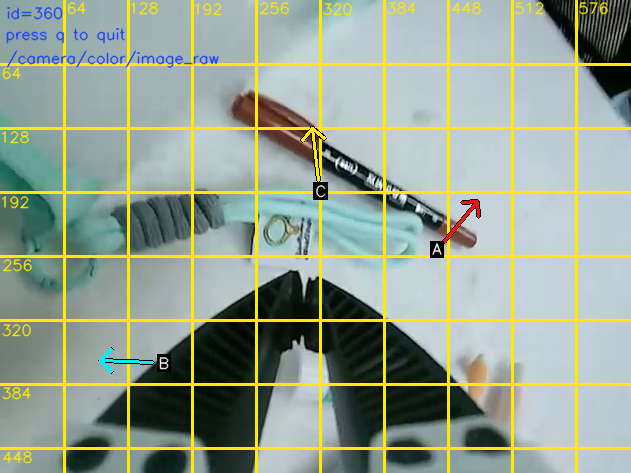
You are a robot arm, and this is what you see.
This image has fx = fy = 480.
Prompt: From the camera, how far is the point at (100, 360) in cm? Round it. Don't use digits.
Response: sixteen centimetres

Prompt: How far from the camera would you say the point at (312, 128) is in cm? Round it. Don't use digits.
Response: twenty-two centimetres

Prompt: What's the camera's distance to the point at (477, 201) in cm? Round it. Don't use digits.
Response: twenty-nine centimetres

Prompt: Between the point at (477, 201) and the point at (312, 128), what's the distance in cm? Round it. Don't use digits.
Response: twelve centimetres

